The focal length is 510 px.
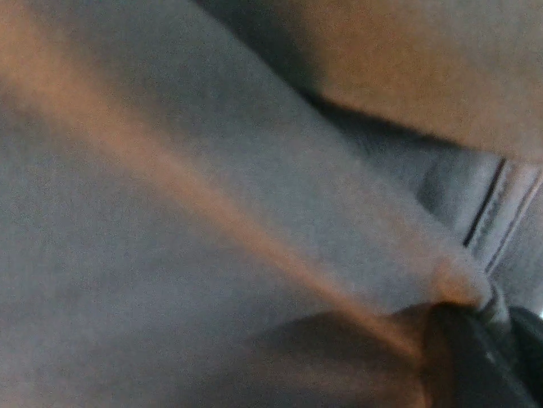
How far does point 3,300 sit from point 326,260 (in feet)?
0.209

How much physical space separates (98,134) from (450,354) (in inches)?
2.97

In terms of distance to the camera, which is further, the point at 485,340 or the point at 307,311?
the point at 307,311

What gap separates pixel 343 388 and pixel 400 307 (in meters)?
0.028

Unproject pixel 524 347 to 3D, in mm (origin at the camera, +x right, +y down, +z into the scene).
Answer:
(46, 26, 92)

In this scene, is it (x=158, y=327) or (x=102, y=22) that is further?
(x=158, y=327)

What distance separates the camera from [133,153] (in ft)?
0.317

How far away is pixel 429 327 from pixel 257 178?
0.049 m

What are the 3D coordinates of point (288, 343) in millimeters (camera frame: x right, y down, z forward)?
(4, 32, 118)

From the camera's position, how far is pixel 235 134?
0.097m

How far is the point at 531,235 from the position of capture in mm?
117

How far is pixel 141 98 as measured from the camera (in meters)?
0.094

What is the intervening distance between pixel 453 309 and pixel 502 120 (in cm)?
4.1

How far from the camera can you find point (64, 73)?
0.300 feet

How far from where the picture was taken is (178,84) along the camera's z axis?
0.309 ft

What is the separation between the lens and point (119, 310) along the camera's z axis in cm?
10.7

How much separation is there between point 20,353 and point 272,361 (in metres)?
0.053

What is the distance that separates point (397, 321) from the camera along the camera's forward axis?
0.112 meters

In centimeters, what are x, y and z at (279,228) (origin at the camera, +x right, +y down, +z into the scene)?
(0.2, 0.5, 10.3)

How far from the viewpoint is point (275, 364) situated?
120 mm
